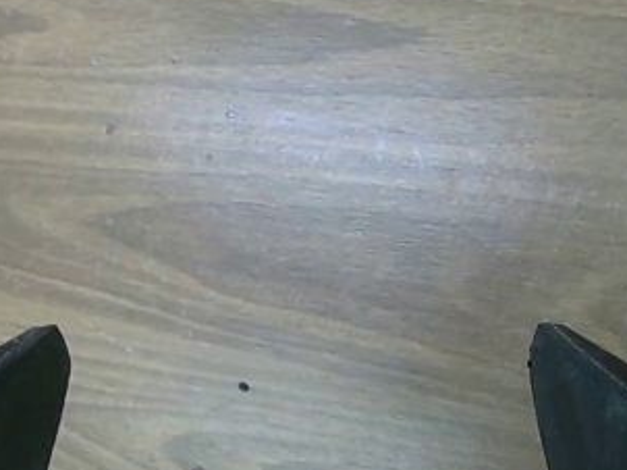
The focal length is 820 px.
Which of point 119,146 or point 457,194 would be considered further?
point 119,146

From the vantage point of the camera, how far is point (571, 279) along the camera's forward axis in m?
0.213

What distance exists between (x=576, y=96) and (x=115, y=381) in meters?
0.168

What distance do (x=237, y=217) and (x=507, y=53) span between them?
9.3 centimetres

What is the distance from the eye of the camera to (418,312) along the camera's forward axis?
229mm

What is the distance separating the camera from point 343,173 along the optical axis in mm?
239

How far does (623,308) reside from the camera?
0.683 ft

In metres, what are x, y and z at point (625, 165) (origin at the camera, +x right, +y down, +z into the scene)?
(0.081, -0.018, 0.209)

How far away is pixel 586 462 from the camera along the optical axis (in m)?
0.117

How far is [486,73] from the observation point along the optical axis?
223 mm

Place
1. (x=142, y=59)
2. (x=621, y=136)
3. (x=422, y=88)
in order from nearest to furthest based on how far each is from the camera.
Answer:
(x=621, y=136) < (x=422, y=88) < (x=142, y=59)

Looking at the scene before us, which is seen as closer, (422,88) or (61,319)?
(422,88)

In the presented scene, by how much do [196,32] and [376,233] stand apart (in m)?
0.088

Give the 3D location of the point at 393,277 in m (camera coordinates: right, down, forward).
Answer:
(0.023, 0.012, 0.232)

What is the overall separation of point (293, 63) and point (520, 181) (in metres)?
0.077

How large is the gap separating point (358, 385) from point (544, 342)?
102 mm

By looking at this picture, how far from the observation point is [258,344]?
24.8 cm

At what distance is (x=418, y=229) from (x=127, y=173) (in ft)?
0.327

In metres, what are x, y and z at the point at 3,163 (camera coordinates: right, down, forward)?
(-0.109, -0.025, 0.289)

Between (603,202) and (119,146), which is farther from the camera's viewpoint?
(119,146)

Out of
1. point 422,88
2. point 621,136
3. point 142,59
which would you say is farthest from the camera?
point 142,59

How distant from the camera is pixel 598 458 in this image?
0.111m

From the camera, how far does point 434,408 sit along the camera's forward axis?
0.227 metres
